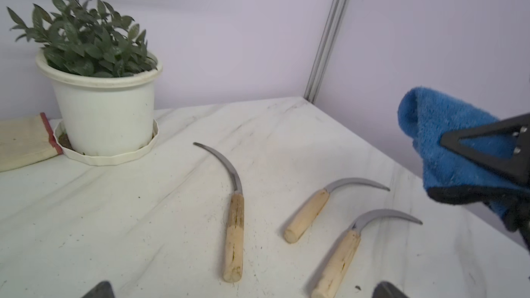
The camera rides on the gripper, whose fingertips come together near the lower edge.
Which direction, left or right, aligns the end effector with the small sickle located at (304,218)?
Answer: right
You're trying to reach the sickle handle located at (332,277). Move left or right?
Answer: right
Would the hand remain short of the small sickle located at (304,218) following a 100 mm forward move along its axis?
Answer: yes
The blue rag located at (431,113), left or right of the fingertips, and how much (millimeters)? Roughly is fine.
Answer: right: 215
